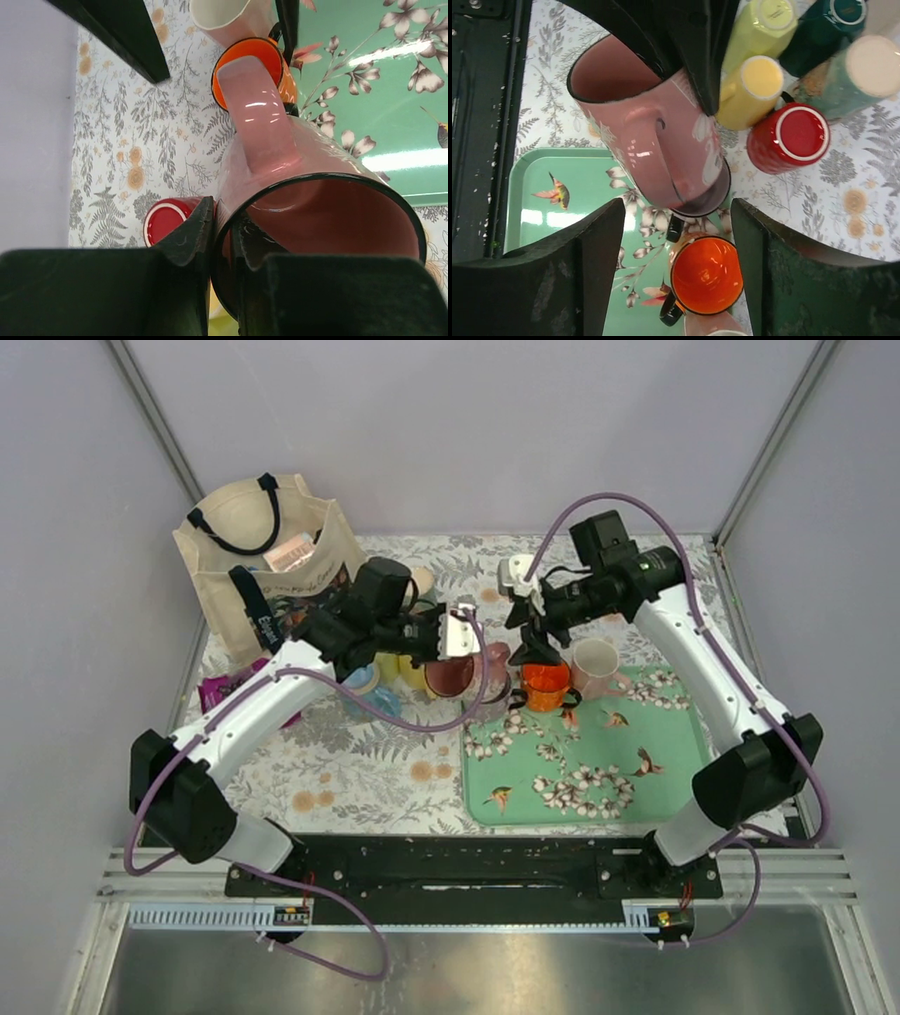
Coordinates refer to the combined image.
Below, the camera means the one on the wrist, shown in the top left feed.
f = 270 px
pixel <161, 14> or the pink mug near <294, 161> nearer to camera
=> the pink mug near <294, 161>
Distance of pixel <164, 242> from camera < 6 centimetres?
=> no
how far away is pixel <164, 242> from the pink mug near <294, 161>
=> 5.3 centimetres
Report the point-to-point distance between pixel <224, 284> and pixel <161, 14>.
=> 51.9 centimetres
